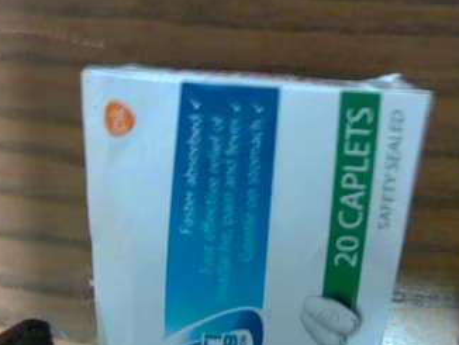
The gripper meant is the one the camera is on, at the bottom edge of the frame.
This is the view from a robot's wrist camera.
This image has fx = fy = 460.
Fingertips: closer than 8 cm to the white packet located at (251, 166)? yes
